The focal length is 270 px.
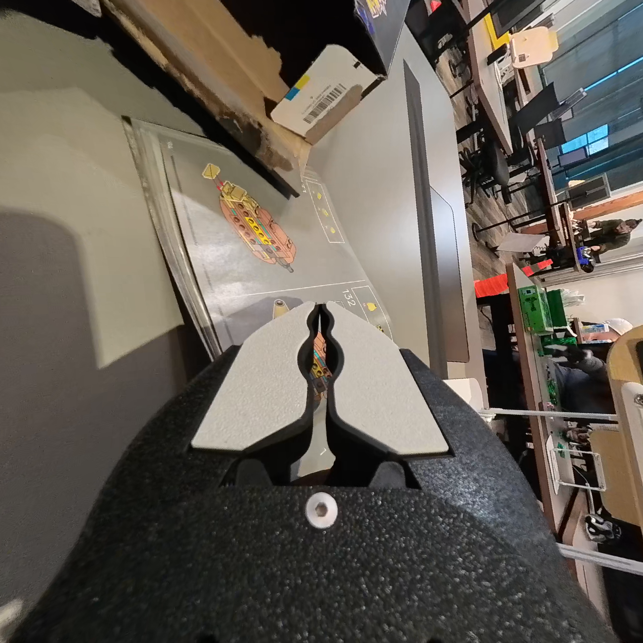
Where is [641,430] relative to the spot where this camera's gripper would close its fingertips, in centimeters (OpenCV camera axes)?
(30.4, 11.2, 11.1)

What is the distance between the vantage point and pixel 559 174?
13.416ft

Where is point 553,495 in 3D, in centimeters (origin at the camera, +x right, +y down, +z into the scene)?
(103.3, 77.6, 120.0)

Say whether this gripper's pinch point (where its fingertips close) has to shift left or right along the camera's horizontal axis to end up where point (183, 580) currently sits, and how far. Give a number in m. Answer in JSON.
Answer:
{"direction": "left", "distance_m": 0.021}

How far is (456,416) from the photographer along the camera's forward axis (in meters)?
0.07

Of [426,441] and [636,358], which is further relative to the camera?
[636,358]

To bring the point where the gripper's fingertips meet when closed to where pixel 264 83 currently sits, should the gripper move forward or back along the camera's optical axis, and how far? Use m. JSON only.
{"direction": "forward", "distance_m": 0.052}

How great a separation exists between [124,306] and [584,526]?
2122mm

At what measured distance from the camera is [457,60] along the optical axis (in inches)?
161.85

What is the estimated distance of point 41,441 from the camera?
9.9cm

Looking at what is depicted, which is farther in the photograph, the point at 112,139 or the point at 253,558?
the point at 112,139

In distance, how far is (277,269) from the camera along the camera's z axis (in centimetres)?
16.5

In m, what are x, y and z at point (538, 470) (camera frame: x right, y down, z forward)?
(0.959, 0.657, 1.193)

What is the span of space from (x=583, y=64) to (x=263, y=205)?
7167 mm

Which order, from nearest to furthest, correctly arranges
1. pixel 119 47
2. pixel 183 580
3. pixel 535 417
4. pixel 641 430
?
pixel 183 580, pixel 119 47, pixel 641 430, pixel 535 417

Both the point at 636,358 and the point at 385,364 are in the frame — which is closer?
the point at 385,364

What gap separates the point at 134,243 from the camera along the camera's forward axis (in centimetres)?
12.9

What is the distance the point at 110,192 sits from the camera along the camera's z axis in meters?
0.12

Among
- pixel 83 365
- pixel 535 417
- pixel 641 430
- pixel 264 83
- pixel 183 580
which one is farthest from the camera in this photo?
pixel 535 417

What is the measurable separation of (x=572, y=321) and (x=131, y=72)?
4.11 m

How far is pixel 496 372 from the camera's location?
1.57 meters

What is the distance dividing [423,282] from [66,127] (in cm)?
32.4

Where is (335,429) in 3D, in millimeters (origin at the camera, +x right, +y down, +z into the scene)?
(4, 29, 71)

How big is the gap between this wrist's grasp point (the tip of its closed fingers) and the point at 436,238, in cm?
31.3

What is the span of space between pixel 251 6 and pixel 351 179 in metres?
0.14

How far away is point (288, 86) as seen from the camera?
0.698ft
